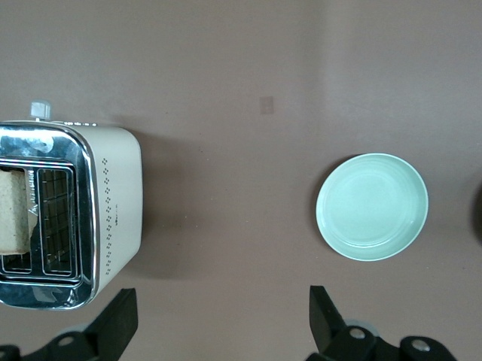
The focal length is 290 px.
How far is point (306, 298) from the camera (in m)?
0.575
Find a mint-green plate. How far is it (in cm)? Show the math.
Position in the image: (372, 203)
Endpoints: (316, 207), (428, 207)
Apparent size = 428 - 316 = 112 px
Real size: about 19.8 cm
Distance from the camera = focal length * real size / apparent size = 290 * 19.8 / 112 = 51.3 cm
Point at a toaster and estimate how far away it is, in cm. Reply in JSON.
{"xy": [71, 208], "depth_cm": 36.4}
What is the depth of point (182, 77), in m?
0.507
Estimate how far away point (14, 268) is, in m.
0.380
